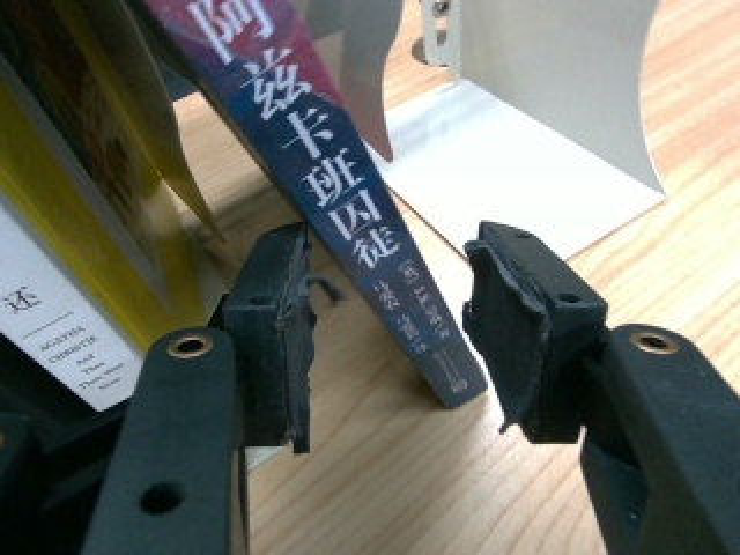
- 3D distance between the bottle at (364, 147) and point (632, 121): Not in the image.
